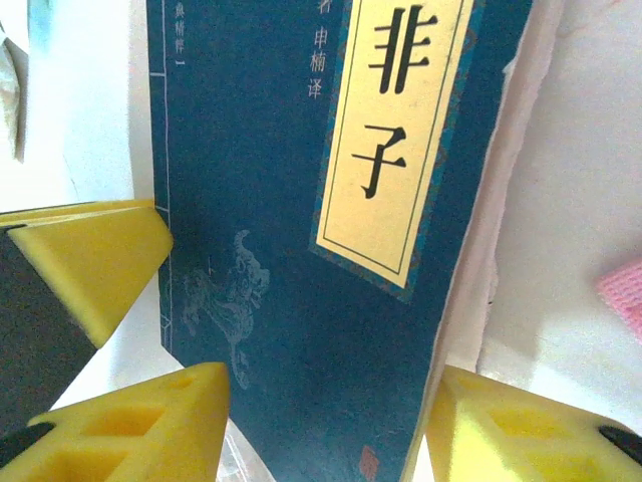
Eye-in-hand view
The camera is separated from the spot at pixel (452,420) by 7.3 cm.
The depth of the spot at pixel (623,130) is 7.8 cm.
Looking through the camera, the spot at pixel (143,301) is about 19.6 cm away.
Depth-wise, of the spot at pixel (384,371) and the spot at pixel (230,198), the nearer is the spot at pixel (384,371).
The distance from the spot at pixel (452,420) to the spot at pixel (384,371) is 1.8 cm.
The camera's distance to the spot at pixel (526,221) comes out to 9.2 cm.
